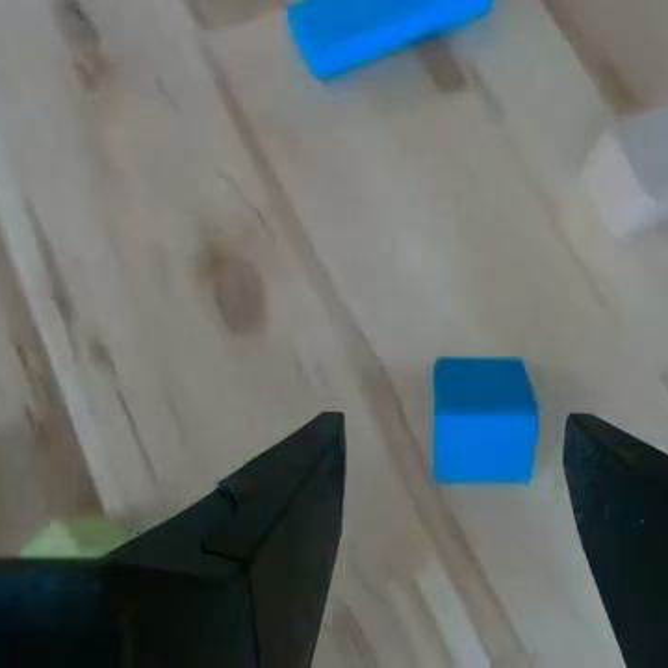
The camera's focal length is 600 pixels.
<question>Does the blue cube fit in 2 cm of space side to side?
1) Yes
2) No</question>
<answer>2)</answer>
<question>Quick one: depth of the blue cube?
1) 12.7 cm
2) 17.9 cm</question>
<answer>2)</answer>
